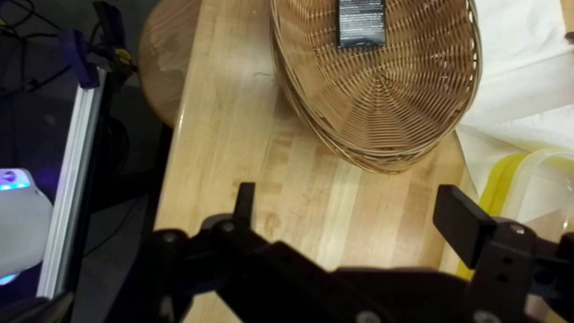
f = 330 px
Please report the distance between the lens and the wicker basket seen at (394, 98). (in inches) That's 13.1in.
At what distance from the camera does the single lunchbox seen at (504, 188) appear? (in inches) 12.3in from the camera.
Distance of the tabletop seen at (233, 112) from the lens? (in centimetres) Its depth is about 35.3cm.
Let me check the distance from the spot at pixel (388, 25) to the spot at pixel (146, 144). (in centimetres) That's roughly 117.2cm.
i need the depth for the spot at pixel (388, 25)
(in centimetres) The depth is 34.0cm.
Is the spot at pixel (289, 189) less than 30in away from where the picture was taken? yes
